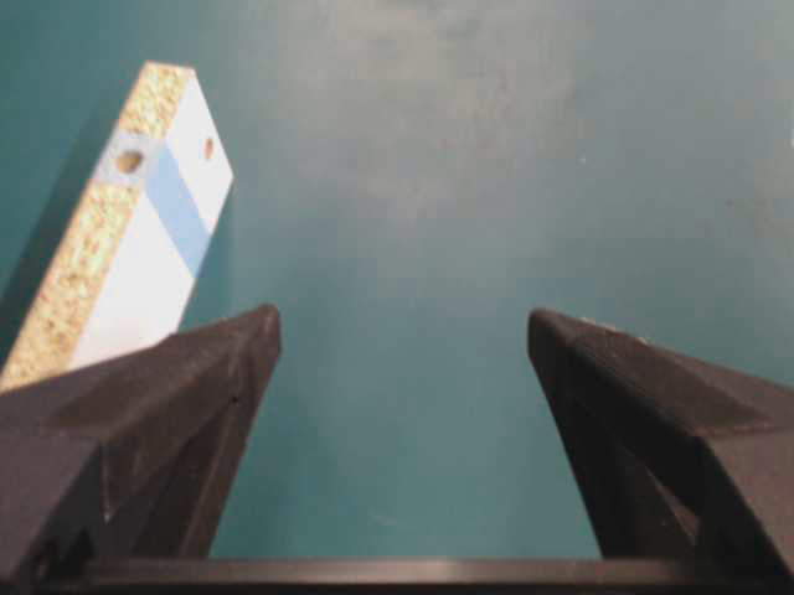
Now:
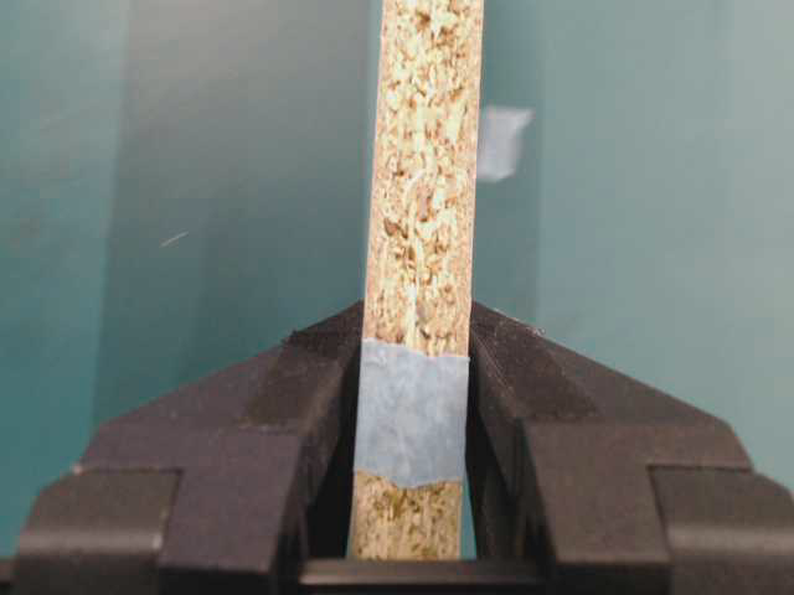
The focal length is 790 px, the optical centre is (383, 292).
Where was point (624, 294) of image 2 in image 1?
out of view
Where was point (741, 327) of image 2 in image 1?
out of view
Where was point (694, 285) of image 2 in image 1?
out of view
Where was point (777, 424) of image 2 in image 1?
out of view
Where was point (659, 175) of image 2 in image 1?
out of view
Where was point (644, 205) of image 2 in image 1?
out of view
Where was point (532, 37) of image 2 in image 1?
out of view
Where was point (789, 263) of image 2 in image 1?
out of view
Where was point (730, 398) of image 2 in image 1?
out of view
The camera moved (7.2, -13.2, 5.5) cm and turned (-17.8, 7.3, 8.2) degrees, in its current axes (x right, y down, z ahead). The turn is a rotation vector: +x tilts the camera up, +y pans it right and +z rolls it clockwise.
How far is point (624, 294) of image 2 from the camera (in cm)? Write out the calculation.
Match in image 1: out of view, so can't triangulate
Depth ≈ 22.4 cm
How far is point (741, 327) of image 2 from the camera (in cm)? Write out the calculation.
Match in image 1: out of view, so can't triangulate
Depth ≈ 22.4 cm
